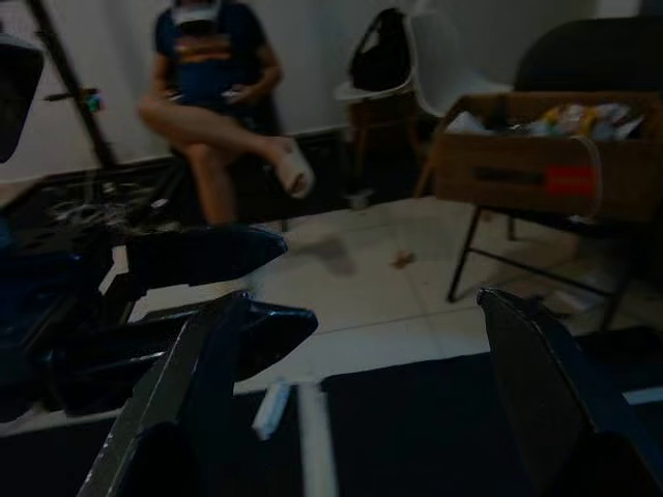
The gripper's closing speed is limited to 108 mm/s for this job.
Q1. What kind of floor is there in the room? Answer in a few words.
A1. Pale tiled floor

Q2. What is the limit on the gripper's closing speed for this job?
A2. 108 mm/s

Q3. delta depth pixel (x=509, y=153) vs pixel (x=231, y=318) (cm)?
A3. Looks like 78.1 cm.

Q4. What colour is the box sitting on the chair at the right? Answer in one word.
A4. Brown

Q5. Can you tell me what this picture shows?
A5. A dim indoor room seen past dark gripper fingers, with a seated person wearing a headset, a white chair holding a black bag, and a cardboard box full of items on another chair.

